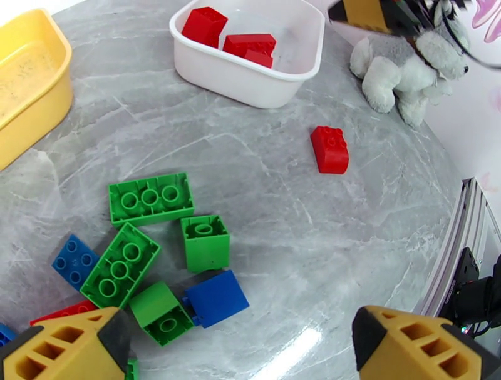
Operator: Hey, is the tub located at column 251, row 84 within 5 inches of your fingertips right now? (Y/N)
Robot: N.
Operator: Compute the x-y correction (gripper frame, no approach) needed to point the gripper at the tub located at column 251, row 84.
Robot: 0.3 inches right and 2.8 inches up.
